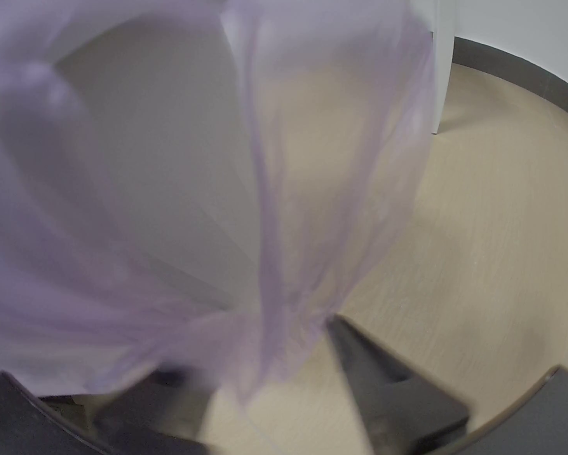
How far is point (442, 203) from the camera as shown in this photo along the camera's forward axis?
0.714 ft

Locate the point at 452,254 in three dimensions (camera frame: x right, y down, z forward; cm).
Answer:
(18.9, 3.2, 18.6)

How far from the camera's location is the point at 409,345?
0.156m

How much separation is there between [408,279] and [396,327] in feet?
0.166

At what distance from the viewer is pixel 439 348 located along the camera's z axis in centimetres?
14.6

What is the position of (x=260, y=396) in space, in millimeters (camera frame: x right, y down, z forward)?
(-22, 168, 167)

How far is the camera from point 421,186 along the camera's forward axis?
0.235 meters

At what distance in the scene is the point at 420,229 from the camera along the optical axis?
209mm

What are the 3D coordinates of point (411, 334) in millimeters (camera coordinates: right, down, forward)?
(121, 102, 160)

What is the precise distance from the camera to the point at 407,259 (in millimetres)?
197

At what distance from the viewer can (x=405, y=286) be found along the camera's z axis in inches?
7.23

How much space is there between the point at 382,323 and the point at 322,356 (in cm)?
6.4

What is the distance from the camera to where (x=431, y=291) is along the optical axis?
175 millimetres

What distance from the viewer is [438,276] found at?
0.590 feet
